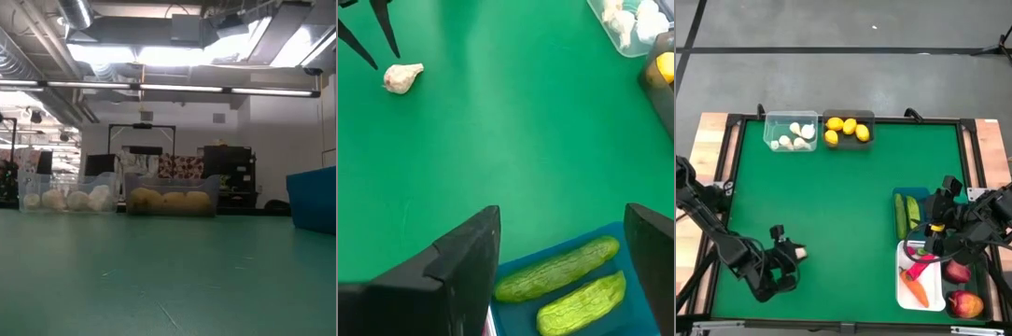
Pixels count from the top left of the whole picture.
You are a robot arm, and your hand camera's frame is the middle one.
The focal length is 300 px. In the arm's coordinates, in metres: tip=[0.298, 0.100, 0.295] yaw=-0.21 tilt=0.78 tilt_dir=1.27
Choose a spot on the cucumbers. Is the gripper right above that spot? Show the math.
Cucumbers: pixel (556, 269)
Where the gripper would land: (519, 276)
Gap right in the picture ≈ 0.043 m
Gap up in the picture ≈ 0.008 m
Picture right, in the arm's axes = (cos(yaw), sin(yaw)) = (cos(-0.21), sin(-0.21)) = (0.978, -0.208)
Picture up, in the arm's axes = (-sin(yaw), cos(yaw)) = (0.208, 0.978)
Move = gap right × picture right + gap up × picture up = 0.043 × (0.978, -0.208) + 0.008 × (0.208, 0.978) = (0.044, -0.001) m
New position = tip + move = (0.298, 0.100) + (0.044, -0.001) = (0.342, 0.099) m
Distance to move = √(0.044² + (-0.001)²) = 0.044 m
Lined up (within 0.02 m)? 0.044 ≥ 0.02, so no
